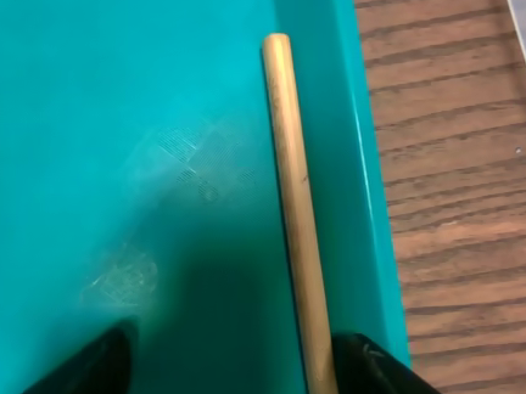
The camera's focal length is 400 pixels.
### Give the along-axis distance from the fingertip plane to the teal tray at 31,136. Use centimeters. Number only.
3.0

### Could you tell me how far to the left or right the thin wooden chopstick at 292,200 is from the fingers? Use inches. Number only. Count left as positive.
-0.6

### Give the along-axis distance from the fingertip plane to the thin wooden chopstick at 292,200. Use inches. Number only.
0.9

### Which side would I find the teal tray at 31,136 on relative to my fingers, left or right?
left

